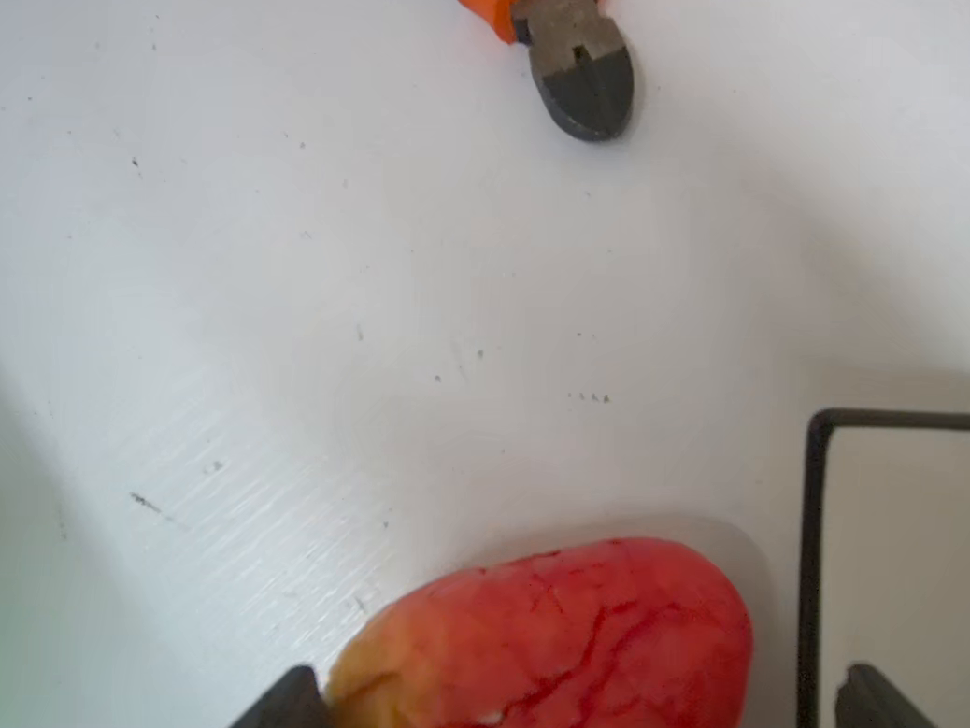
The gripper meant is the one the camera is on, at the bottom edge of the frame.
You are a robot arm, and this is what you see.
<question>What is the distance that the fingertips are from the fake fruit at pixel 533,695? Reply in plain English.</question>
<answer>Looks like 0.6 cm.</answer>
